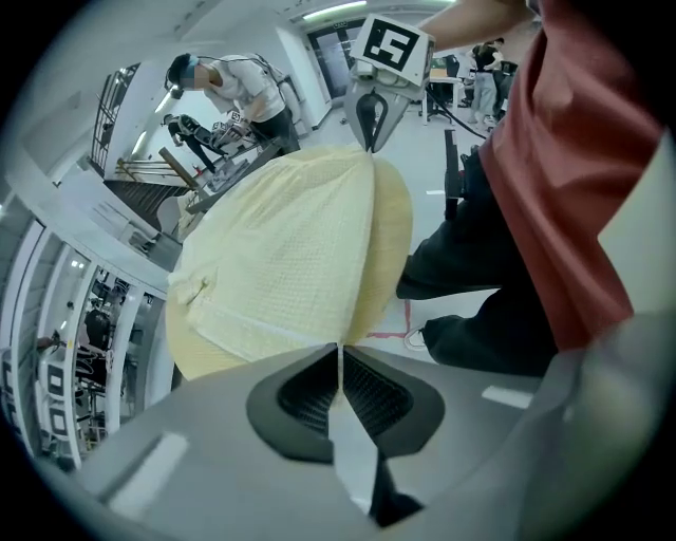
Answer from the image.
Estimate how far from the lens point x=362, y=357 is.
About 88 millimeters

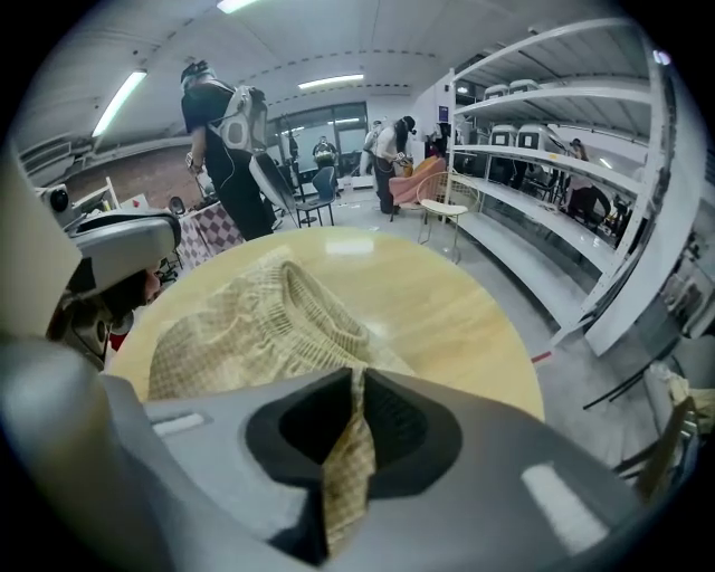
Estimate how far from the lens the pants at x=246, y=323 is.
About 142 millimeters

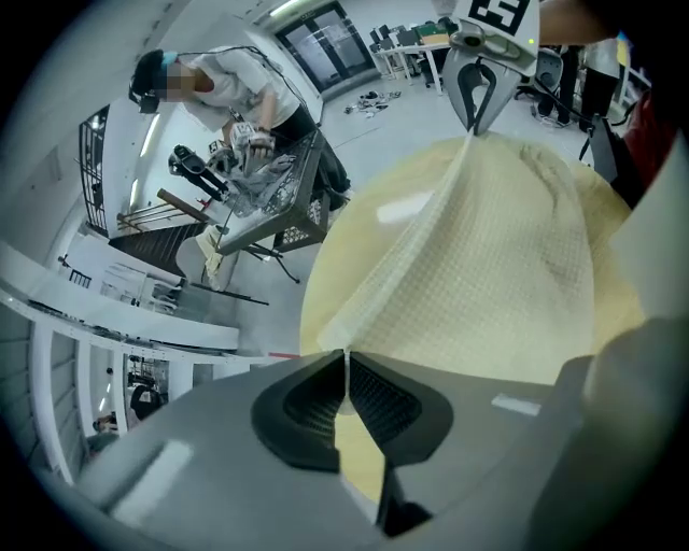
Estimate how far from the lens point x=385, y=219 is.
About 237 millimeters

